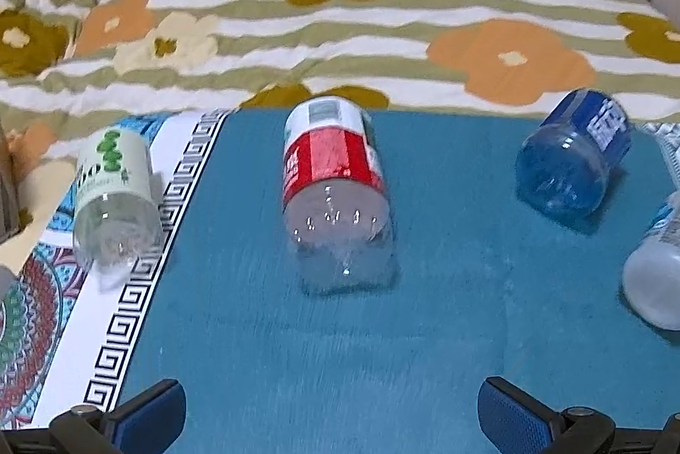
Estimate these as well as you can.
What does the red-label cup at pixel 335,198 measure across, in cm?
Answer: About 5.9 centimeters
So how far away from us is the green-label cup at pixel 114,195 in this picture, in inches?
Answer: About 11.4 inches
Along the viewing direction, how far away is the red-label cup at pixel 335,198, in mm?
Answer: About 273 millimeters
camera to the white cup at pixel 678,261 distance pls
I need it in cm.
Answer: About 21.8 centimeters
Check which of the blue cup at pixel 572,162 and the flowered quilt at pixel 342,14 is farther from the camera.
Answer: The flowered quilt
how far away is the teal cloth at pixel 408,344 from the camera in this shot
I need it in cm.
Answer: About 27.1 centimeters
